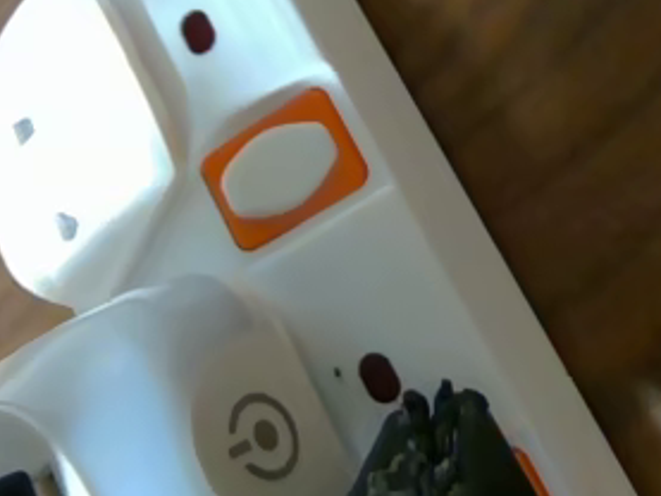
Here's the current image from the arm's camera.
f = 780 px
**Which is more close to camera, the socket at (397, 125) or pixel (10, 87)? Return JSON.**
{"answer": "socket at (397, 125)"}

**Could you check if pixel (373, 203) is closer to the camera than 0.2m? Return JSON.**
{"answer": true}

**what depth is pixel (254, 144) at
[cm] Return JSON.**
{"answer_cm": 10.8}

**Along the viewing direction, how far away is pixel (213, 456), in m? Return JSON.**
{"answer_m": 0.081}

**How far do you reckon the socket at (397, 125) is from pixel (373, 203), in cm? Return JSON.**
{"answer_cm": 1.4}

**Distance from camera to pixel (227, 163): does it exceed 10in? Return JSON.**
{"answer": false}

